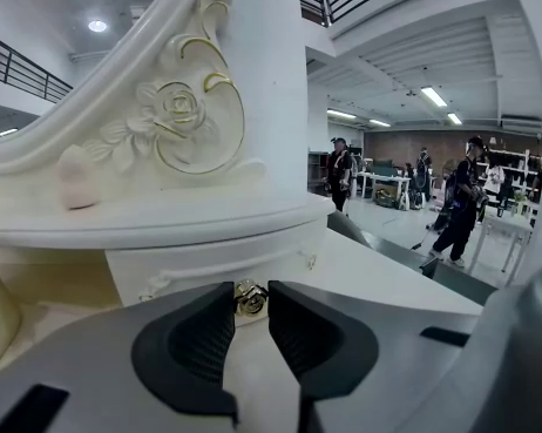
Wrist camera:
pixel x=390, y=183 depth - 165.4in
camera range to the drawer knob seen at x=250, y=302 - 4.2in
Euclidean pixel x=223, y=63–pixel x=383, y=96 - 183.7in
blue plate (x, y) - Blue plate not found
